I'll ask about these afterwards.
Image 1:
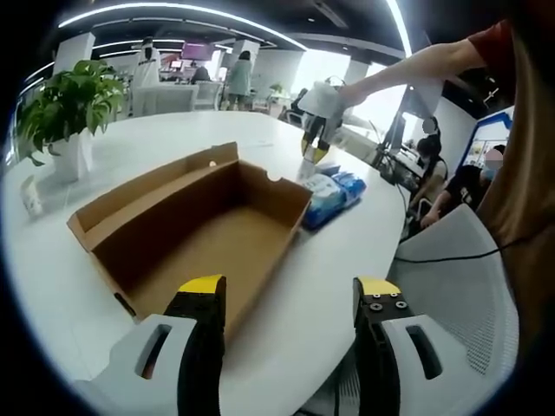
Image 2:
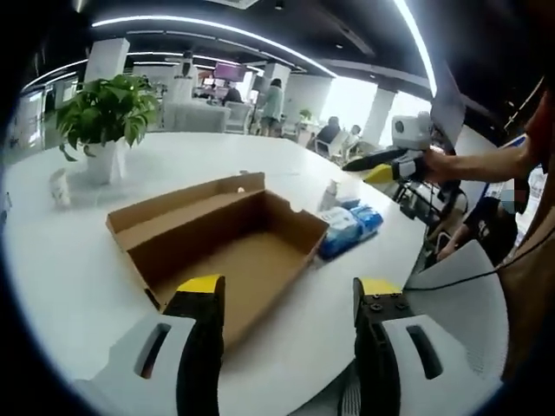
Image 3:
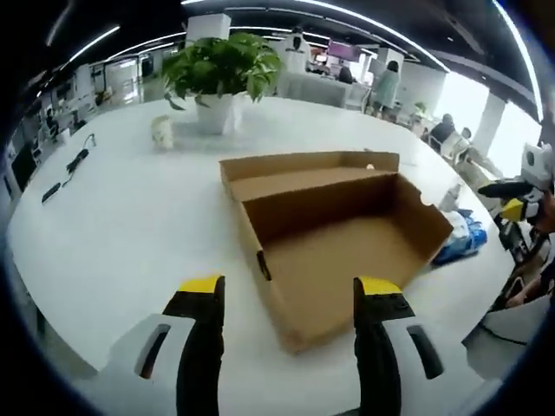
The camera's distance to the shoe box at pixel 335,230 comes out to 11 inches.
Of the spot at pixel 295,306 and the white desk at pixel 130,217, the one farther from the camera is the white desk at pixel 130,217.
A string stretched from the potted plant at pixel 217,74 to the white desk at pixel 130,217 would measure 14 inches.
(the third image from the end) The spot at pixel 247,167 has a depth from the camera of 13 inches.
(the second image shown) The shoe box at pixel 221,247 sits 13 inches from the camera.
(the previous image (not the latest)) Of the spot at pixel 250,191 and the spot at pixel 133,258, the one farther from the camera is the spot at pixel 250,191.
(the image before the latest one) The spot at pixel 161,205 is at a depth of 13 inches.
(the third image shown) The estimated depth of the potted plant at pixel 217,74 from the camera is 13 inches.
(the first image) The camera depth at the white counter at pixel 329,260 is 12 inches.
